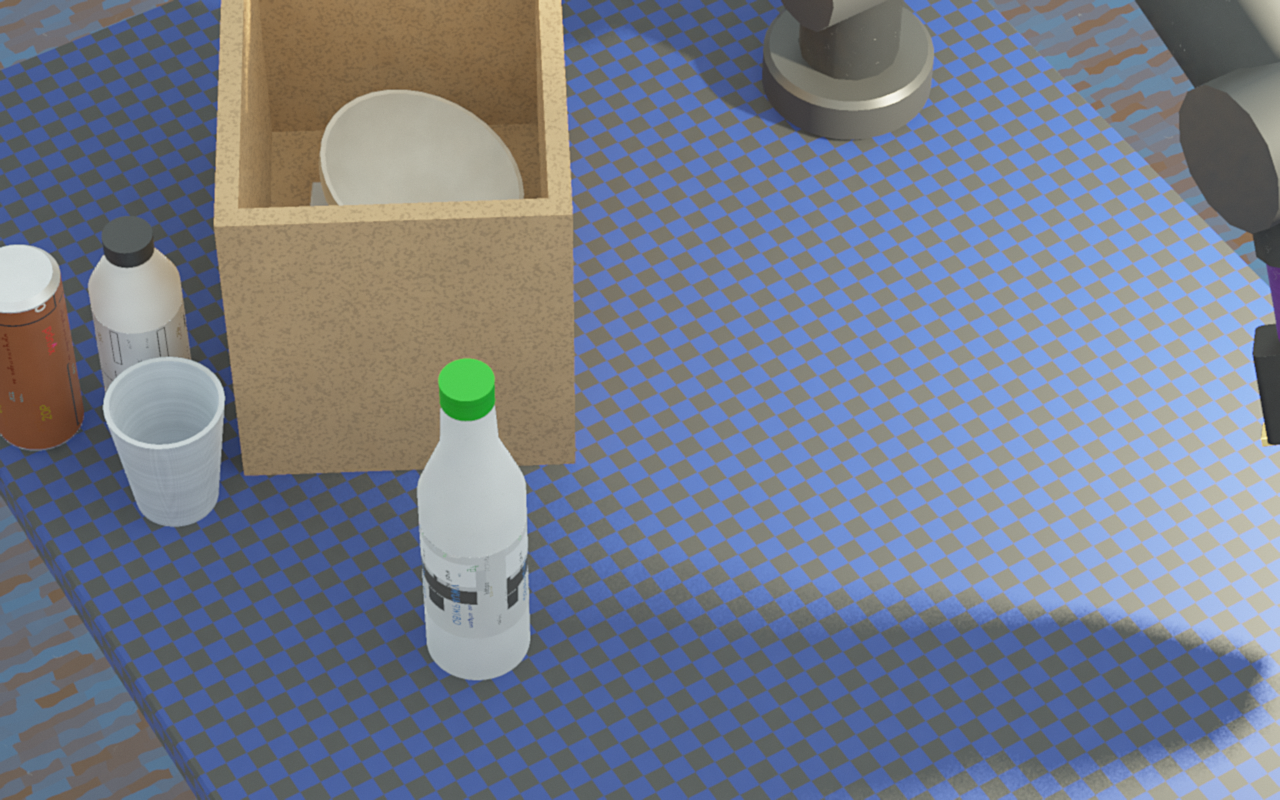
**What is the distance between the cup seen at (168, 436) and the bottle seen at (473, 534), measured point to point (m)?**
0.27 metres

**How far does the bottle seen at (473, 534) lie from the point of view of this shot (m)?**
1.98 metres

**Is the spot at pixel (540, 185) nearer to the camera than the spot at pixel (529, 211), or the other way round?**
the spot at pixel (529, 211)

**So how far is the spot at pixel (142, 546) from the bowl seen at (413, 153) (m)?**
0.34 metres

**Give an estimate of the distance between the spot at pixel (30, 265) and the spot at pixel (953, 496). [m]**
0.57 metres

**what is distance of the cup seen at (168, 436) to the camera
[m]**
2.16 metres

